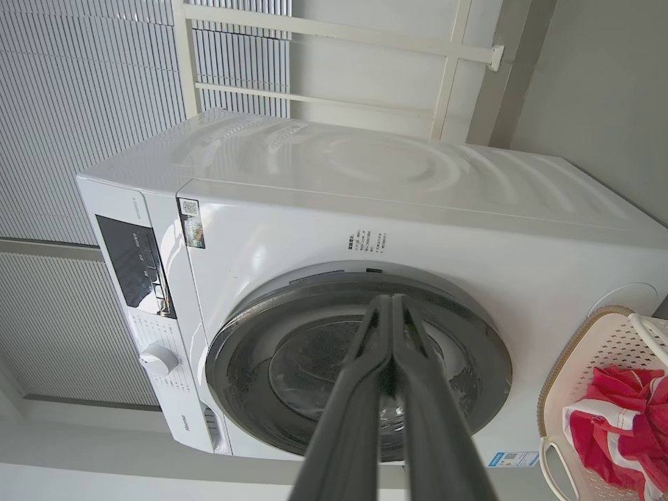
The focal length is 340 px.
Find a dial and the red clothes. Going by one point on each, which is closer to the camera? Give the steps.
Dial: at (158, 358), depth ≈ 56.1 cm
Red clothes: at (632, 425), depth ≈ 44.3 cm
Comparison: 44.3 < 56.1
Closer: red clothes
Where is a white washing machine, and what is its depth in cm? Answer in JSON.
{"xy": [423, 209], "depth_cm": 46.8}
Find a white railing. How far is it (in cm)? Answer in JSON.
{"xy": [451, 63], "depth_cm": 117.0}
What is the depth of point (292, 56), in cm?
126.1
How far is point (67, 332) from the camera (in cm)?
181.0
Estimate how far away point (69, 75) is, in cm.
121.6
